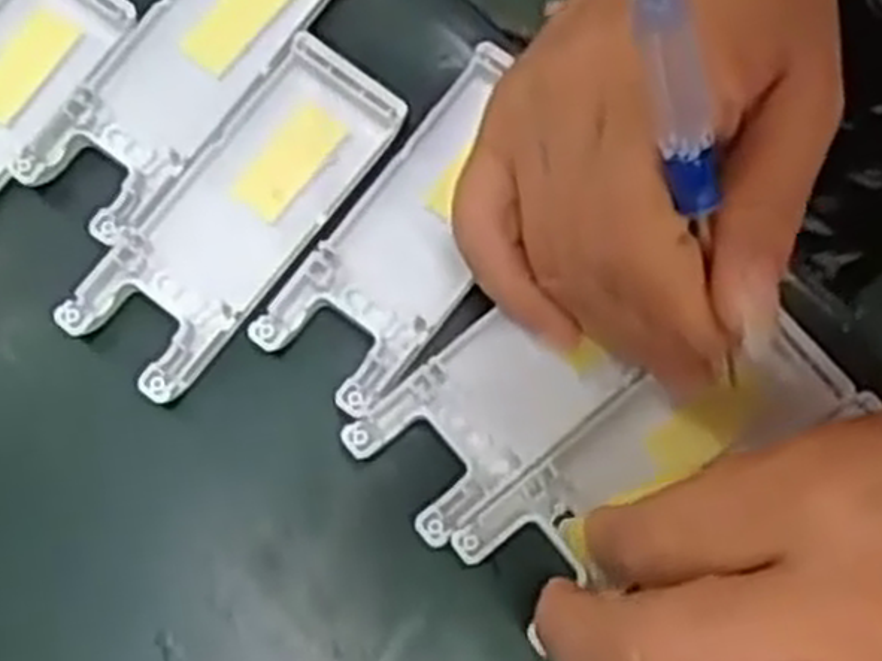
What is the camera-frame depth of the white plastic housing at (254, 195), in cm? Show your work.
Opposite edges: (388, 90), (137, 388)
Physical size across the line of sight ≈ 10.7 cm
Apparent size = √((388 − 137)² + (388 − 90)²) = 390 px
Focal length ≈ 1180 px
Depth = focal length × physical size / apparent size = 1180 × 10.7 / 390 = 32.4 cm
